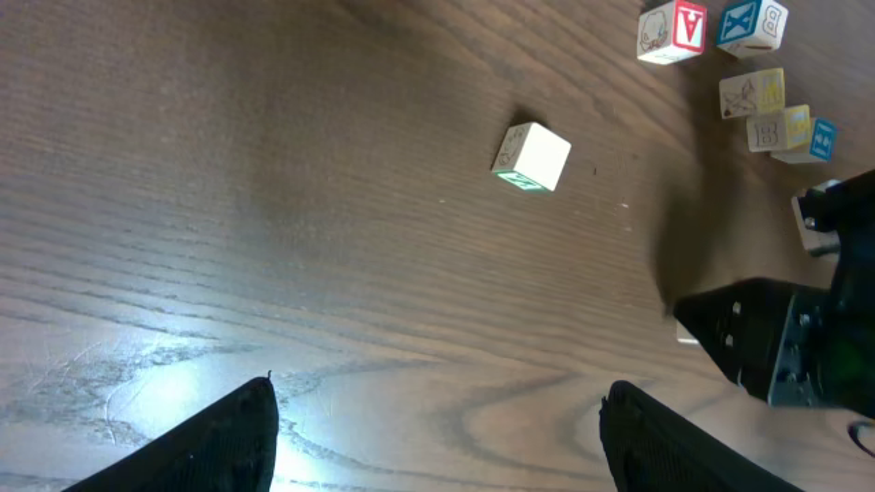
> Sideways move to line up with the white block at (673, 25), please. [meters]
Right: 0.150 meters
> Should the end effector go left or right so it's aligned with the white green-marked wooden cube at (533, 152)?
Right
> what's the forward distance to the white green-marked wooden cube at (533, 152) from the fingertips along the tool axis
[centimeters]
17.9 centimeters
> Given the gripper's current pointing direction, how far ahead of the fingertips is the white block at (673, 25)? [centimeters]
24.8 centimeters
